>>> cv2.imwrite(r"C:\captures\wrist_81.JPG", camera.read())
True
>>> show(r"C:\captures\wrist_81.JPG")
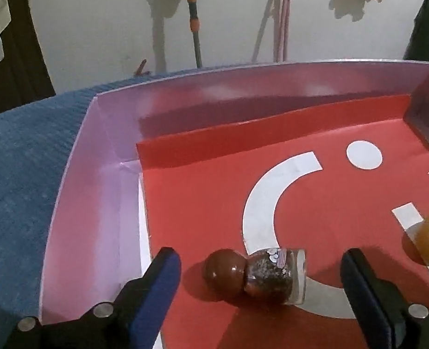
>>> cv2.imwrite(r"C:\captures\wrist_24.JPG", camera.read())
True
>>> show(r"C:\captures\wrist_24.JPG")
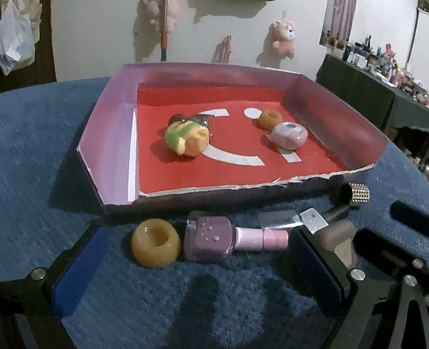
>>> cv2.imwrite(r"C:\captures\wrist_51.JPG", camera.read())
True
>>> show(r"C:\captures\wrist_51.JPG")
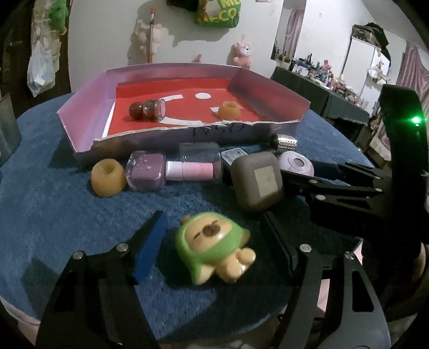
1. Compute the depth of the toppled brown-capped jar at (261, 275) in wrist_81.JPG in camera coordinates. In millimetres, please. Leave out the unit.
136
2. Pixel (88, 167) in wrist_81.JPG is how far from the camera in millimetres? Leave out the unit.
166
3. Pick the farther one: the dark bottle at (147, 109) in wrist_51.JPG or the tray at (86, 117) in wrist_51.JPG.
dark bottle
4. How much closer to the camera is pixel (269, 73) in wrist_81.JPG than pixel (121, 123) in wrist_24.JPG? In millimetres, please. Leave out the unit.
70
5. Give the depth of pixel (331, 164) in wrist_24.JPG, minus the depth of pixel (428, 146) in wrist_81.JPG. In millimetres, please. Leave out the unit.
50
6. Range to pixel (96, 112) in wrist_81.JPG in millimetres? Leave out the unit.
188
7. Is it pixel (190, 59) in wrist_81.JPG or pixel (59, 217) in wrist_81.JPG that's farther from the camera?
pixel (190, 59) in wrist_81.JPG
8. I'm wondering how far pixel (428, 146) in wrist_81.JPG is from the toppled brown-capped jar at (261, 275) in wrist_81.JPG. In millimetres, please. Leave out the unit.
207
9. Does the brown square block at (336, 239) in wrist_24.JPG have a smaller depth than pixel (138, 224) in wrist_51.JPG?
no
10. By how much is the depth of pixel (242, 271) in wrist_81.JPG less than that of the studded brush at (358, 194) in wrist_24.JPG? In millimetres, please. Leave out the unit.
57
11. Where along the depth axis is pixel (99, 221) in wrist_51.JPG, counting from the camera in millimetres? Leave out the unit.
106
